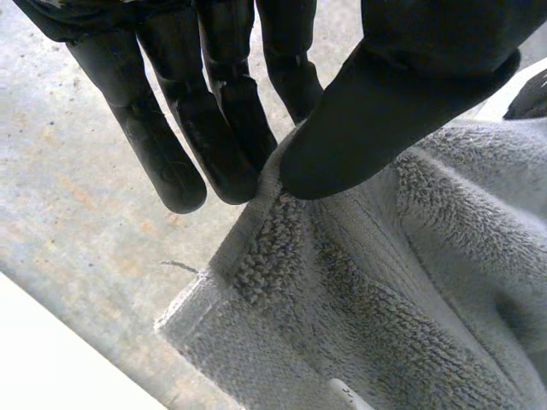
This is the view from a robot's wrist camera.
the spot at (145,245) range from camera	74.9 centimeters
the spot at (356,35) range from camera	87.6 centimeters
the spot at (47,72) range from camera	74.1 centimeters
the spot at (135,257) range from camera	74.4 centimeters
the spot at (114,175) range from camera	74.8 centimeters
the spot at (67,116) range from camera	74.1 centimeters
